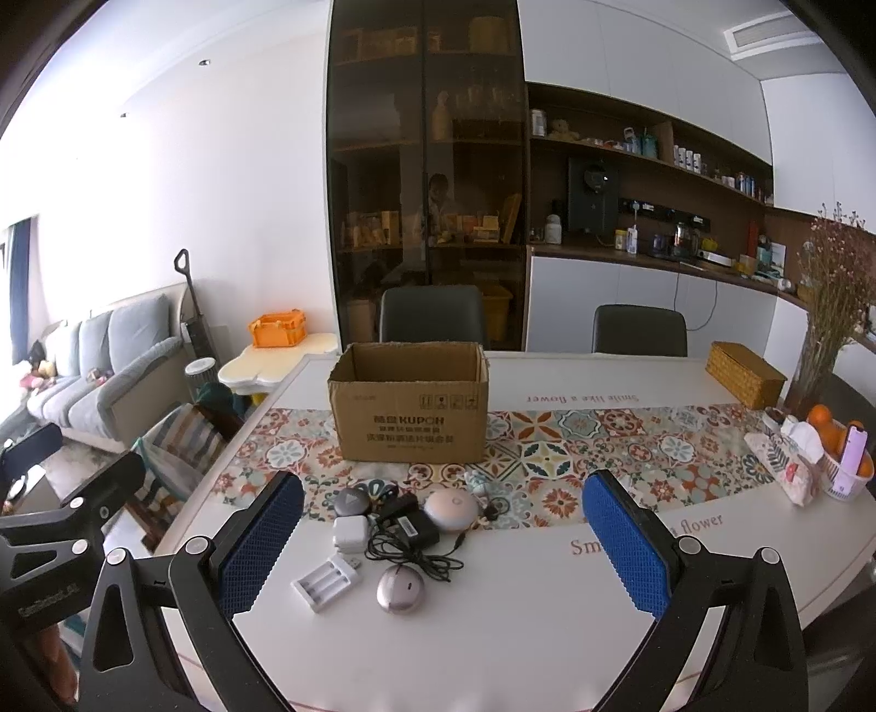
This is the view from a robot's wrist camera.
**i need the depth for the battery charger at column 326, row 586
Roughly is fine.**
about 0.32 m

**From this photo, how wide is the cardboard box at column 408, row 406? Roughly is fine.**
about 0.23 m

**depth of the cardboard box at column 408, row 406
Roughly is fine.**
about 0.47 m

